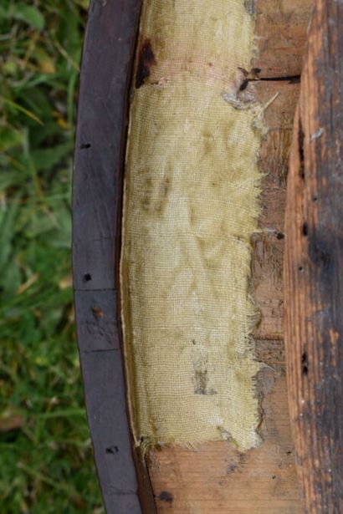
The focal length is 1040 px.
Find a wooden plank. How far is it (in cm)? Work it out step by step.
Position in the image: (271, 206)
Edges: (266, 338), (279, 83)
Apparent size = sqrt((279 - 266)**2 + (338 - 83)**2) = 255 px
True size ~ 10.0 cm
Distance = focal length * true size / apparent size = 1040 * 10.0 / 255 = 40.8 cm
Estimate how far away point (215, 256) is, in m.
0.410
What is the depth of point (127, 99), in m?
0.398
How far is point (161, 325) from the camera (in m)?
0.410
